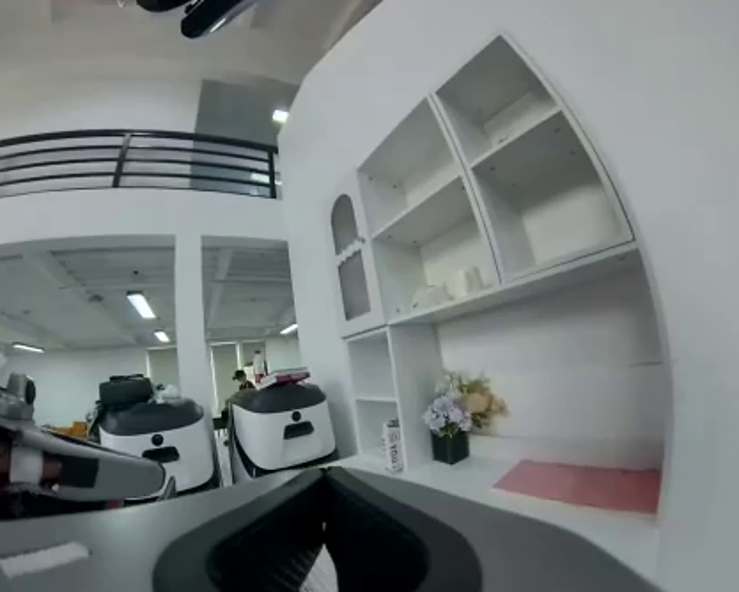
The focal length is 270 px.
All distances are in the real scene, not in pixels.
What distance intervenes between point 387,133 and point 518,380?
934mm

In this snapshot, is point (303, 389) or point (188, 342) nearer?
point (303, 389)

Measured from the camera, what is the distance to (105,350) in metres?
2.999

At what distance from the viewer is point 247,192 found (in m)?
2.539

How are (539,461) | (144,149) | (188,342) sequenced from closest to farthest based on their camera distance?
1. (539,461)
2. (188,342)
3. (144,149)

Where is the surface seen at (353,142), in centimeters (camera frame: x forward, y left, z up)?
(151.3, 7.5, 90.5)

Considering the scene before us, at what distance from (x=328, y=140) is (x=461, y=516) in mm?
2059

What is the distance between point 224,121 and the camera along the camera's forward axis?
275.1 cm

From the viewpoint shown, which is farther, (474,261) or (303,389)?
(303,389)

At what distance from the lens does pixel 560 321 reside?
685mm

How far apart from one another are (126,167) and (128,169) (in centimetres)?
3.5

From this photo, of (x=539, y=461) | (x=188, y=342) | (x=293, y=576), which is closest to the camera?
(x=293, y=576)

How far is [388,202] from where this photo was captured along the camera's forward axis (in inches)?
44.61

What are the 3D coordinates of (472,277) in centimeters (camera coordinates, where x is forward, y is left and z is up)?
(78.7, -30.3, 5.9)

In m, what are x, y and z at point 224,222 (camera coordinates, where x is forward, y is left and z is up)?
(2.120, 1.233, 0.677)

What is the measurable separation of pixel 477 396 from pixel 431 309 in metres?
0.353

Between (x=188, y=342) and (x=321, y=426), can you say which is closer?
(x=321, y=426)

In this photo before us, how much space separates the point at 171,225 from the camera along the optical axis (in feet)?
6.130

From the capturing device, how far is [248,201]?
2.292 metres

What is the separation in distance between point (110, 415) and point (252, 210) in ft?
6.532

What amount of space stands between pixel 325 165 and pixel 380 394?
154.1 centimetres

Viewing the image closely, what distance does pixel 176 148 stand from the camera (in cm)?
222.8

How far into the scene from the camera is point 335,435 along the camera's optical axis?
1655 mm
